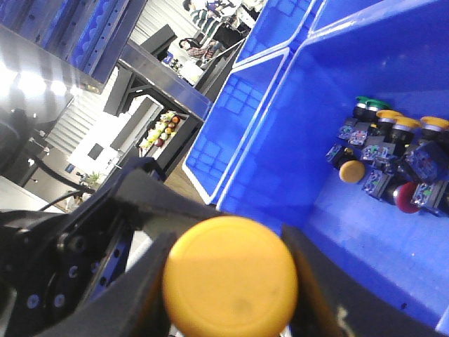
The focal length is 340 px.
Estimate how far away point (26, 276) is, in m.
0.148
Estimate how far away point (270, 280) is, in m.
0.091
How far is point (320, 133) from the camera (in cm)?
59.4
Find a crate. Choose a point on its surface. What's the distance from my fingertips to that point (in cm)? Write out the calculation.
Where the fingertips would meet: at (231, 255), depth ≈ 11.7 cm
Crate: at (247, 90), depth ≈ 98.4 cm
Ahead = object depth - fingertip depth = 98.4 - 11.7 = 86.7 cm
Right of the fingertips ≈ 6.8 cm
Down from the fingertips ≈ -23.0 cm
Total distance = √(ahead² + right² + down²) = √(86.7² + 6.8² + (-23.0)²) = 90.0 cm
